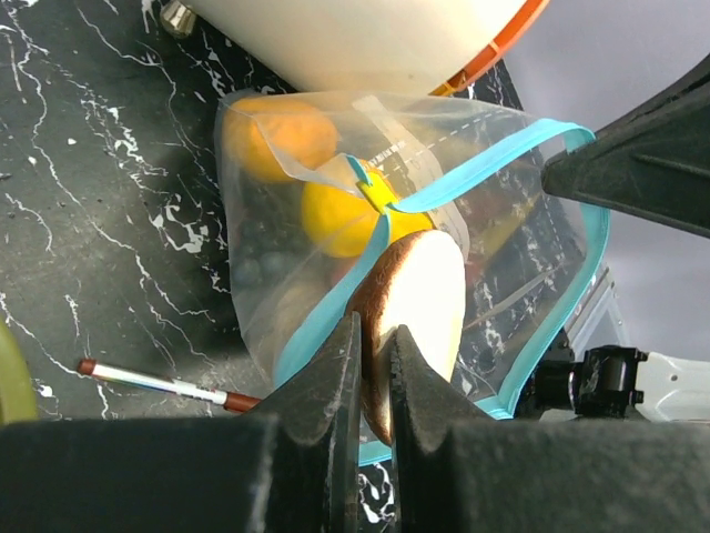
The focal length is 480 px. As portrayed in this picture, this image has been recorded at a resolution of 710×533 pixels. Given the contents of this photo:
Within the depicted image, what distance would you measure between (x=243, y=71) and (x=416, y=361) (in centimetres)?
37.3

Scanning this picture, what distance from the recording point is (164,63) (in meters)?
0.37

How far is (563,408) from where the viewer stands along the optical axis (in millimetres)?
575

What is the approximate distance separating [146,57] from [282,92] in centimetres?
11.2

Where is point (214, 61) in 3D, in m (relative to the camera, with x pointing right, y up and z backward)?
(-0.113, 0.166, -0.396)

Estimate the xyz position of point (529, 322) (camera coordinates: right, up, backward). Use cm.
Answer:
(8.8, -2.8, -23.7)

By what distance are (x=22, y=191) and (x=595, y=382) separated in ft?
1.82

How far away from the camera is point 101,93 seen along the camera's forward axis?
342 millimetres

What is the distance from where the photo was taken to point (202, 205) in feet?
1.23

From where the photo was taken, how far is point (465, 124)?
0.21 meters

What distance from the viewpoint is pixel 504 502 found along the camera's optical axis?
1.16 inches

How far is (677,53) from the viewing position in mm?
570

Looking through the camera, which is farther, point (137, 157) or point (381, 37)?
point (137, 157)

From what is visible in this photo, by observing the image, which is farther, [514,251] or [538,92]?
[538,92]

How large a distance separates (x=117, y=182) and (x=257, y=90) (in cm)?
14.5

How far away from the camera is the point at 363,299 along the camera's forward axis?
0.470 ft

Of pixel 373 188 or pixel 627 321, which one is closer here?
pixel 373 188
